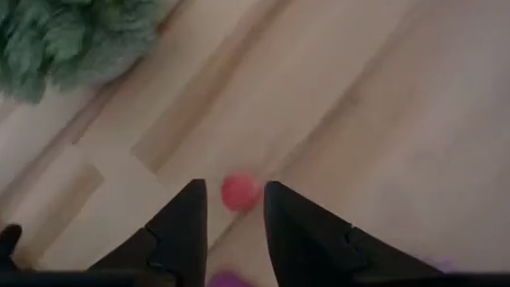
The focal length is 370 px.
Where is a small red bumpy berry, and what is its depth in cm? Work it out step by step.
Pixel: (240, 185)
Edges: (241, 173), (241, 210)
Apparent size = 210 − 173 = 37 px
Actual size ≈ 2.5 cm
Depth = focal length × actual size ÷ apparent size = 370 × 2.5 ÷ 37 = 25.0 cm
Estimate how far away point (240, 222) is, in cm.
24.3
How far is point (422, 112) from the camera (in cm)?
22.8
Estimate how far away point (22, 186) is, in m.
0.292
